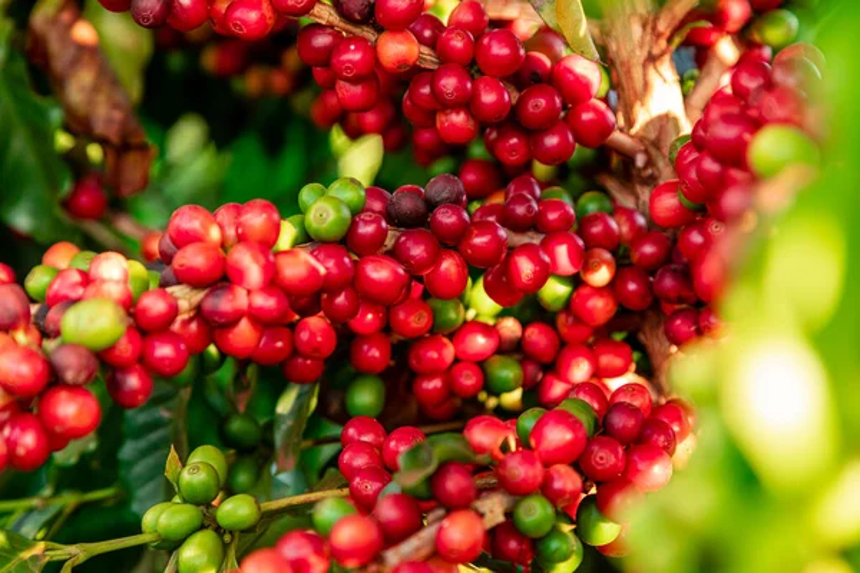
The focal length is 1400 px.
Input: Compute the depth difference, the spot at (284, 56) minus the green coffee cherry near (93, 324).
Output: 22.1 cm
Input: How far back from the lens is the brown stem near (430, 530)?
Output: 29.4 cm
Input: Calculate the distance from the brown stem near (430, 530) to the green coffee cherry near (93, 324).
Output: 8.7 cm
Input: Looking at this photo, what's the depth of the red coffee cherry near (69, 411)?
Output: 31.4 cm
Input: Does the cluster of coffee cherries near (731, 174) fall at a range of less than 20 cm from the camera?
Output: No
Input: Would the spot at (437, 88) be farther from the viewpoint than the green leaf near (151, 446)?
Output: No
